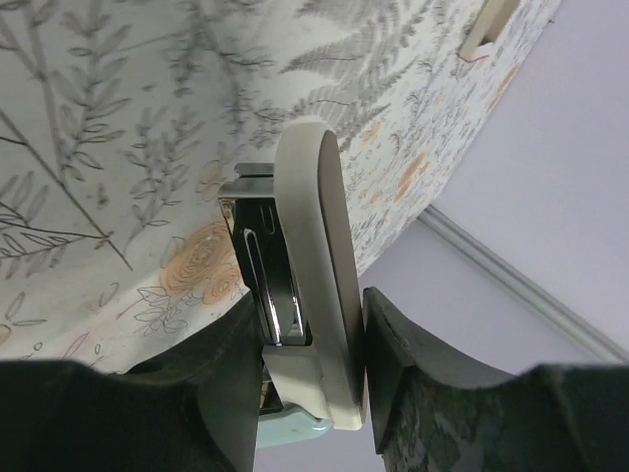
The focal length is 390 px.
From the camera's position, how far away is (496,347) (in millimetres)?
625

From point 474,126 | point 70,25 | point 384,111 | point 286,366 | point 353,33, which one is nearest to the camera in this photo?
point 70,25

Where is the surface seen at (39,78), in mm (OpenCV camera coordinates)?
(-51, -29, 73)

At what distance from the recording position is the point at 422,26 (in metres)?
0.188

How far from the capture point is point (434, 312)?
64.3 cm

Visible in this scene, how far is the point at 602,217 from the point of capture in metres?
0.520

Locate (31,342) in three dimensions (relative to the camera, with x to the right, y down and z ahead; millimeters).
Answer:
(-87, 33, 119)

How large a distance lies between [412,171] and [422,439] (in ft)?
1.170

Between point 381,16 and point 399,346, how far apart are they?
13.0 cm

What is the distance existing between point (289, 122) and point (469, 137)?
462 mm

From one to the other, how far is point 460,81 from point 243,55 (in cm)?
25.2

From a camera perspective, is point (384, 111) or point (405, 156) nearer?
point (384, 111)

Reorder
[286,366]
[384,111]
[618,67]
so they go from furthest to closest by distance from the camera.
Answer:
[618,67]
[384,111]
[286,366]

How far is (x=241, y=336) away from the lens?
0.302 feet

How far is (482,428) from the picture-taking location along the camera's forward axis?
0.145ft

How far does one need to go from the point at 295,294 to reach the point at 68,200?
6.1 centimetres

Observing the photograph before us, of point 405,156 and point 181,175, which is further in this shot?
point 405,156

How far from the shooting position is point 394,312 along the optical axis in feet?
0.353

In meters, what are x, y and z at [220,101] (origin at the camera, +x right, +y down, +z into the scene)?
(-0.027, -0.039, 0.115)

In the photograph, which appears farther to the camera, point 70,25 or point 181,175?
point 181,175

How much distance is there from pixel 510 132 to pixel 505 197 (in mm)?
111

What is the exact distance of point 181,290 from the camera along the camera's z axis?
17.5 cm

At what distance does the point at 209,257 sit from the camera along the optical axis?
17.4cm
